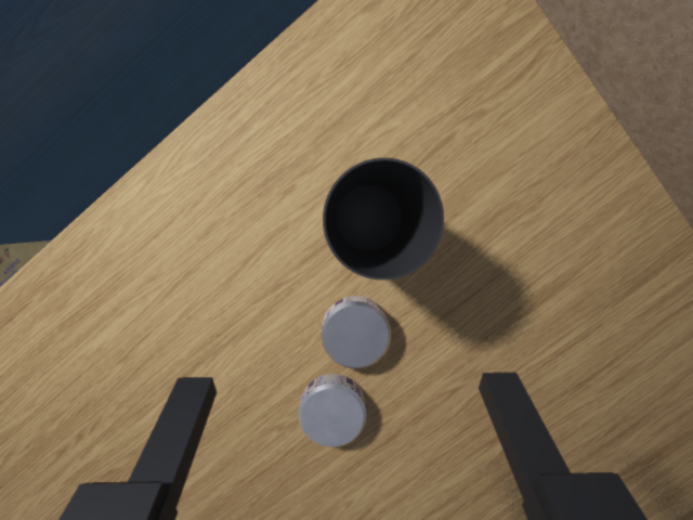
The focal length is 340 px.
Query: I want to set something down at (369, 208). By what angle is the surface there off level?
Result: 0°.
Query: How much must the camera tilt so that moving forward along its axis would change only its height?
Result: 7°.
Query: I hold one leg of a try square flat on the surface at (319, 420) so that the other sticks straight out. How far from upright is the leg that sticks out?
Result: 0°.
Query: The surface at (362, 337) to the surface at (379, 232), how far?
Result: 13 centimetres.
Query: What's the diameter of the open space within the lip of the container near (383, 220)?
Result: 9 centimetres.
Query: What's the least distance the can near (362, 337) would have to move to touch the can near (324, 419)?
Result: 2 centimetres.
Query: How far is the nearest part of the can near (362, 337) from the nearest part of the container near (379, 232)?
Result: 6 centimetres.
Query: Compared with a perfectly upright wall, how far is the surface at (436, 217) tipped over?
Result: 2°.
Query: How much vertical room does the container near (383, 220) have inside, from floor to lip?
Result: 16 centimetres.
